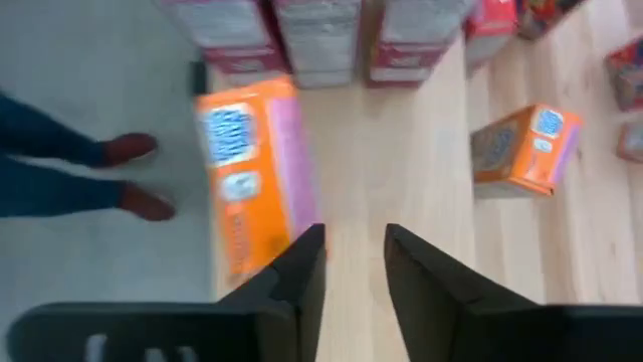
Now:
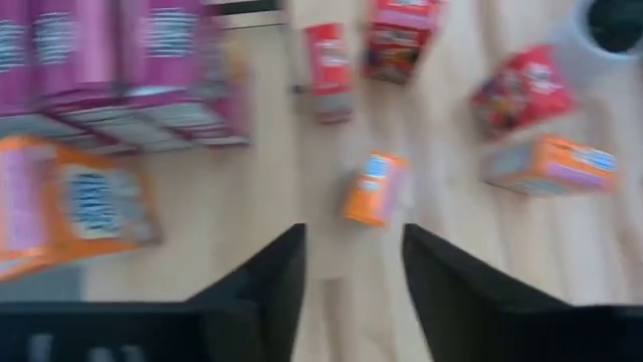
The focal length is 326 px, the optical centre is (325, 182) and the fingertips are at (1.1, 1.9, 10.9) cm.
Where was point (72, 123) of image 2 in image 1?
[274, 22]
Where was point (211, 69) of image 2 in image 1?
out of view
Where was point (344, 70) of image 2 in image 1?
[508, 9]
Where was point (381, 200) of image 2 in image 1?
[553, 162]
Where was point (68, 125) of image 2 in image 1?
[267, 25]
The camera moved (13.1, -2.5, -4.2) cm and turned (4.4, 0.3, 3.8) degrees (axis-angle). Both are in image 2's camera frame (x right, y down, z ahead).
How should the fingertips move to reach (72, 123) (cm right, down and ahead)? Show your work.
In image 1: (274, 22)
Lens distortion: small
Corrected for the turn = (274, 22) rotated by (-4.4, -0.3, -3.8) degrees = (265, 55)
Parallax in x = 265 − 72 = 193 px
Pixels from centre = 265 − 325 = -60 px
Depth = (focal length × move right − pixels from centre × move ahead) ÷ parallax = (326 × 13.1 − (-60) × (-4.2)) ÷ 193 = (4270.6 − 252) ÷ 193 = 4018.6 ÷ 193 = 20.8 cm
Right of the camera ≈ -16.4 cm
Down from the camera ≈ -3.8 cm
From the fingertips = (right, down, depth) − fingertips = (-16.4, -3.8, 20.8) − (1.1, 1.9, 10.9) = (-17.5, -5.7, 9.9) cm
Between the fingers? no
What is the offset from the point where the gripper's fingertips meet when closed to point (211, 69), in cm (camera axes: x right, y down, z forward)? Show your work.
In image 1: out of view, so can't triangulate
Depth ≈ 20.3 cm
Right of the camera = (x − centre x) × depth ÷ focal length = (211 − 325) × 20.3 ÷ 326 = -7.1 cm
Down from the camera = (y − centre y) × depth ÷ focal length = (69 − 182) × 20.3 ÷ 326 = -7.0 cm
From the fingertips = (right, down, depth) − fingertips = (-7.1, -7.0, 20.3) − (1.1, 1.9, 10.9) = (-8.2, -8.9, 9.4) cm
Between the fingers? no
